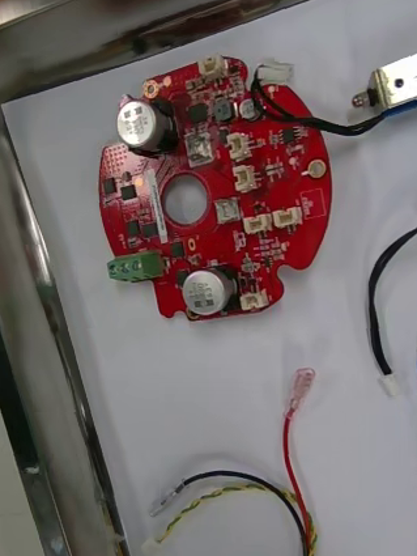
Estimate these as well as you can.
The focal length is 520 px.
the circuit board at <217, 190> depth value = 19 centimetres
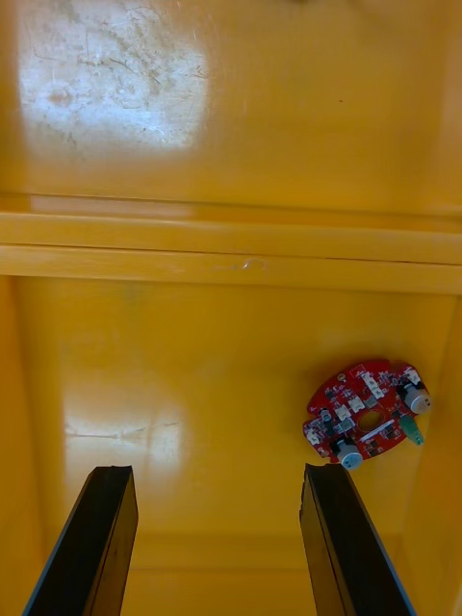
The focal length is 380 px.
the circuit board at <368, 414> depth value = 28 centimetres
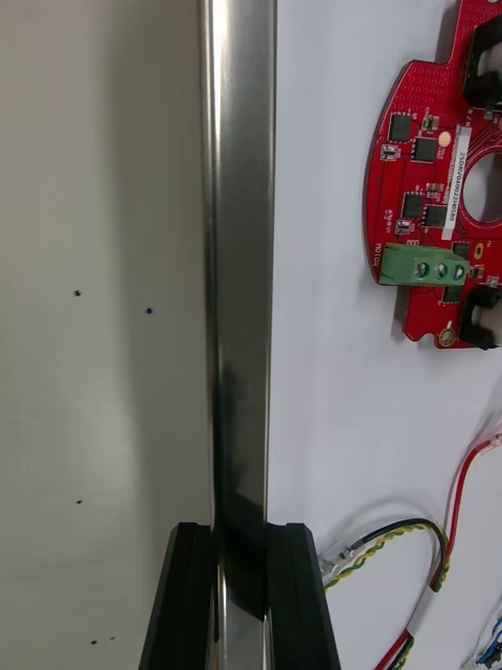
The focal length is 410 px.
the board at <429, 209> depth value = 13 centimetres
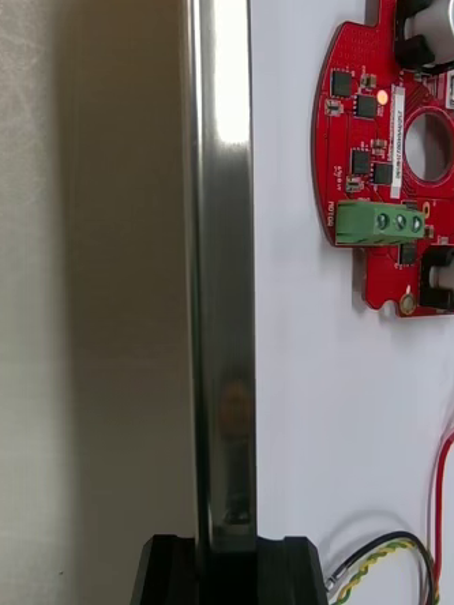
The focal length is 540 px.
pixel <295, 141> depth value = 15 centimetres
